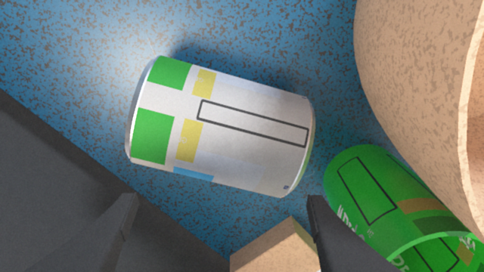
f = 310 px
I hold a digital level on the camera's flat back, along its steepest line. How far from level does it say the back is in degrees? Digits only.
23
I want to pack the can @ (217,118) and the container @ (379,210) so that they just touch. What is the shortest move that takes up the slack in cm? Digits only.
4.4
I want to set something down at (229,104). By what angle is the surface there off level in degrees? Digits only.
45
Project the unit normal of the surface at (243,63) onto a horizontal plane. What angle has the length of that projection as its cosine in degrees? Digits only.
90
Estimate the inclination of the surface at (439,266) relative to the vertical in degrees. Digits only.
1
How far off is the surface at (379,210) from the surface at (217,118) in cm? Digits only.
11.3
